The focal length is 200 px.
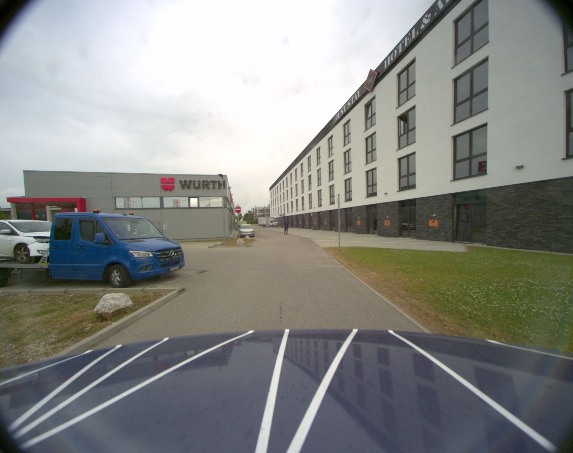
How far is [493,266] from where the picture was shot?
6543 millimetres

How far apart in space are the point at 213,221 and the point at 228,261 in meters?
12.0

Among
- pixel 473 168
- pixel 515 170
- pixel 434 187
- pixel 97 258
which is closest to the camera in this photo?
pixel 97 258

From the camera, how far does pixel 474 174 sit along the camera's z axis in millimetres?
10857

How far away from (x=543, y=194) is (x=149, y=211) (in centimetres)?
2619

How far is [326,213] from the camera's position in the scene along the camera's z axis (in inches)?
1119

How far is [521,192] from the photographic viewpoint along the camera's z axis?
8809 millimetres

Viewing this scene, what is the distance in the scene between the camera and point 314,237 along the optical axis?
65.3ft

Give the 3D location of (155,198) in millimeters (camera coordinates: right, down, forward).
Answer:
(-12845, -2943, 19595)

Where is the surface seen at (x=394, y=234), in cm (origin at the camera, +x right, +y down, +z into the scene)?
(857, 44, 1615)

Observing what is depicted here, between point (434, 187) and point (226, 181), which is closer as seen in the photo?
point (434, 187)

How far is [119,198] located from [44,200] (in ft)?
16.7

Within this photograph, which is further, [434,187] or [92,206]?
[92,206]

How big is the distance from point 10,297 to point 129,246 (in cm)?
330

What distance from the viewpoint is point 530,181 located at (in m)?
8.49

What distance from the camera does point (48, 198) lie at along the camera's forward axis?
57.4 ft

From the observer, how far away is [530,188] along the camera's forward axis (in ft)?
28.0

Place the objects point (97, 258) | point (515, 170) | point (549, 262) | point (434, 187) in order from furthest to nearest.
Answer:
point (434, 187) → point (515, 170) → point (549, 262) → point (97, 258)

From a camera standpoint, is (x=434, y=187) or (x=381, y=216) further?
(x=381, y=216)

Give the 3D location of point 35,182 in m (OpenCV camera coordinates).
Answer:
(-21.64, -3.96, 17.27)

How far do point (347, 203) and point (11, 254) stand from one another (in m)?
23.0

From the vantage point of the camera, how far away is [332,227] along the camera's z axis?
27.7 metres

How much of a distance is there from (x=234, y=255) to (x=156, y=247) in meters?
5.15
